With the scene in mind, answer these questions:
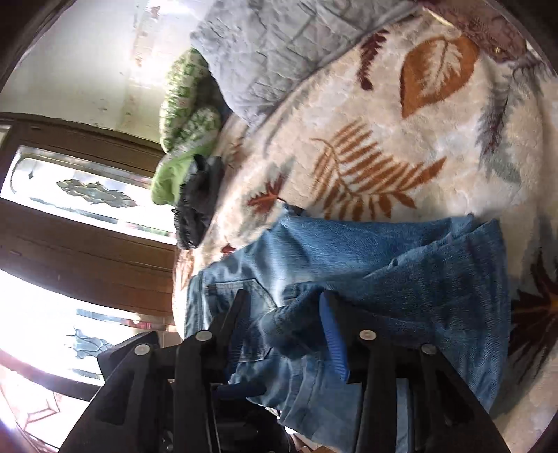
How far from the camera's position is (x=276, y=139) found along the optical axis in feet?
1.230

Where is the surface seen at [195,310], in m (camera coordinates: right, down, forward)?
(-0.152, 0.123, 0.334)

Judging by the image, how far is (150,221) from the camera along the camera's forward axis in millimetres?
1051

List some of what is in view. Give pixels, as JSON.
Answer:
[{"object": "glass-panelled door", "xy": [80, 195]}]

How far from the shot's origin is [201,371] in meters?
0.057

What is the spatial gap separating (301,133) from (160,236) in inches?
42.21

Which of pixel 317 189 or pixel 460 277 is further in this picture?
pixel 317 189

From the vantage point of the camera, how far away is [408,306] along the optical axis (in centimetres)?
10.3

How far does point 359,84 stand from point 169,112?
0.599 meters

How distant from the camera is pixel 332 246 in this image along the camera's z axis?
18.3cm

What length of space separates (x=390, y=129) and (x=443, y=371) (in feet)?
0.729

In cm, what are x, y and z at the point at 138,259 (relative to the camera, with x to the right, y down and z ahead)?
(-78.6, 11.0, 97.4)

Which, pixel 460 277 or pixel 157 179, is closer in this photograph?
pixel 460 277

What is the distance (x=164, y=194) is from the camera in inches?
28.58

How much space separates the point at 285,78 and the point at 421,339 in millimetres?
433

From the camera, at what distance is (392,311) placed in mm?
109

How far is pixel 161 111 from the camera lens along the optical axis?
57.3cm

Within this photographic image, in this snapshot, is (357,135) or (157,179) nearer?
(357,135)
